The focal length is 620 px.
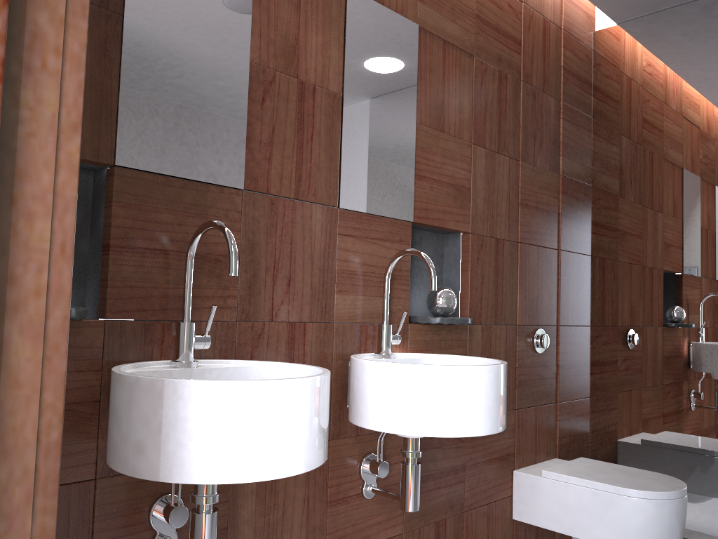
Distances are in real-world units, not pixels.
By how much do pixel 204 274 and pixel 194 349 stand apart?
186 mm

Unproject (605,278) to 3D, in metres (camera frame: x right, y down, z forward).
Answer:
(1.10, 0.04, 2.77)

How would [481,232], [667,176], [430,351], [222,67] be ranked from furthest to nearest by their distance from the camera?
1. [667,176]
2. [481,232]
3. [430,351]
4. [222,67]

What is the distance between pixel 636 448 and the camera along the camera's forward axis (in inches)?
103

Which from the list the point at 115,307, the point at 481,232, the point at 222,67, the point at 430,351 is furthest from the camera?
the point at 481,232

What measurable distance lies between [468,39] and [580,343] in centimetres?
138

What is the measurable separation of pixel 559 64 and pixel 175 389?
228cm

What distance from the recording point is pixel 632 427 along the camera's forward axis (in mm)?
2641

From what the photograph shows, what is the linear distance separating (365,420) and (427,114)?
1.02 meters

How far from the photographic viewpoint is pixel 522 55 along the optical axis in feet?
8.01

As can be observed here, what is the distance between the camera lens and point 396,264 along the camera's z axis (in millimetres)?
1895

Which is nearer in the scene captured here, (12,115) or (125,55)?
(12,115)

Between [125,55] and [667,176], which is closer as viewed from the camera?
[125,55]

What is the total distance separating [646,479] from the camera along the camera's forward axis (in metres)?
2.16

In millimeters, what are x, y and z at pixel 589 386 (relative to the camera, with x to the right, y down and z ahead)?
(1026, 520, 2771)

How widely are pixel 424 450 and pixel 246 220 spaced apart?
96cm

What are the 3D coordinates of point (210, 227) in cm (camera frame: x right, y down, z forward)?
(-31, -9, 128)

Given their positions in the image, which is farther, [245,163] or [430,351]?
[430,351]

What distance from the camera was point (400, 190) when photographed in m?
1.91

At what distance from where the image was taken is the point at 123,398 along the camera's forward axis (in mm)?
1063

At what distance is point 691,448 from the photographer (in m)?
2.47

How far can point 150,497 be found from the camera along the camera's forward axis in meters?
1.32

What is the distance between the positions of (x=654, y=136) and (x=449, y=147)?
44.0 inches
